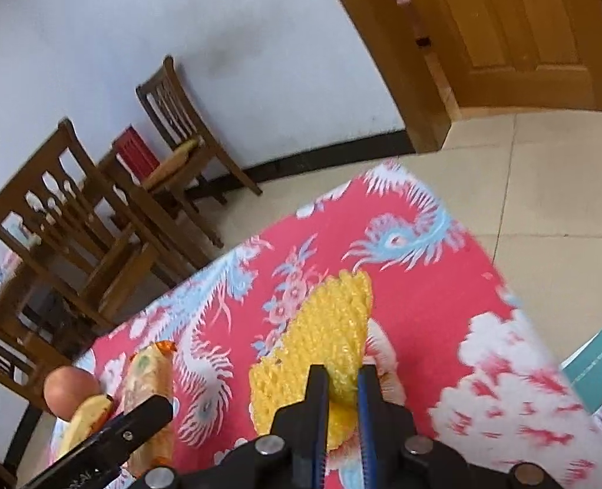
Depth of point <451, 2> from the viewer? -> The range from the camera to point <451, 2> is 1126 millimeters.
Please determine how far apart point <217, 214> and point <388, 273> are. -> Straight-line distance, point <217, 214> to point <388, 273>: 1969 millimeters.
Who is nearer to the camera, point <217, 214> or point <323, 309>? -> Of point <217, 214> and point <323, 309>, nearest the camera position is point <323, 309>.
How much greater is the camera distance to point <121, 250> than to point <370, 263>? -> Behind point <370, 263>, at a greater camera distance, sits point <121, 250>, by 876 millimeters.
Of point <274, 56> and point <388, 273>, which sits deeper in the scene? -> Comparing point <274, 56> with point <388, 273>, the object at greater depth is point <274, 56>.
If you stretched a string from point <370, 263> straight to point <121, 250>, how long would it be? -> As the crow flies, point <370, 263> to point <121, 250> is 1108 millimeters.
